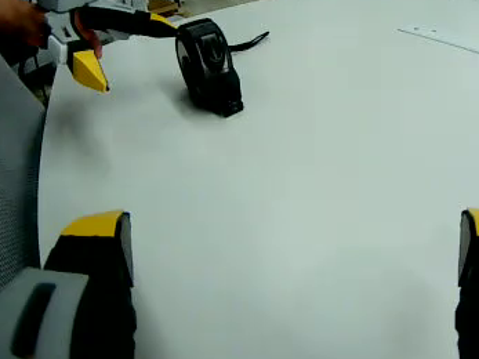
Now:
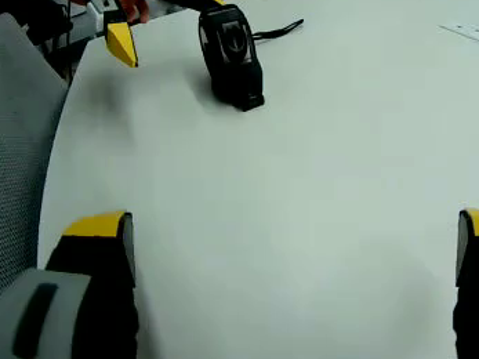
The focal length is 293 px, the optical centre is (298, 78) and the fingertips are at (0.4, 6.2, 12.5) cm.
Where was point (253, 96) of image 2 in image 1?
[233, 102]
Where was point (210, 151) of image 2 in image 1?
[197, 156]
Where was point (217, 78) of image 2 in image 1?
[195, 89]
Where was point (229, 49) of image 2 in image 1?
[209, 59]
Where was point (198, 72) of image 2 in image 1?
[175, 86]
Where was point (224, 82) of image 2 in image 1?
[203, 92]
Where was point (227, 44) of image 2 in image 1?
[206, 56]
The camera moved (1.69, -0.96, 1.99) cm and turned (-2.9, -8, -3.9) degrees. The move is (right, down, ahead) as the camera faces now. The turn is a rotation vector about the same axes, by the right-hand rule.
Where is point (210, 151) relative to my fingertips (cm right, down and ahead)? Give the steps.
Same point in image 1: (197, 156)
Lens distortion: small
Without the rotation = (197, 156) rotated by (2.9, 8, 3.9) degrees = (238, 132)
Parallax in x = 238 - 210 = 28 px
Pixels from centre = 238 - 298 = -60 px
Depth = (focal length × move right - pixels from centre × move ahead) / parallax = (293 × 1.69 - (-60) × 1.99) / 28 = (495.17 - (-119.4)) / 28 = 614.57 / 28 = 21.9 cm
Right of the camera ≈ -7.0 cm
Down from the camera ≈ 5.8 cm
From the fingertips = (right, down, depth) - fingertips = (-7.0, 5.8, 21.9) - (0.4, 6.2, 12.5) = (-7.4, -0.4, 9.4) cm
Is that point where the fingertips would close? no
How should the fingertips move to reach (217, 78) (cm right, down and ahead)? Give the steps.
Same point in image 1: (195, 89)
Lens distortion: too large to triangulate
Depth ≈ 29.4 cm
Right of the camera ≈ -8.4 cm
Down from the camera ≈ 0.0 cm
From the fingertips = (right, down, depth) - fingertips = (-8.4, 0.0, 29.4) - (0.4, 6.2, 12.5) = (-8.8, -6.2, 16.9) cm
Is that point where the fingertips would close? no
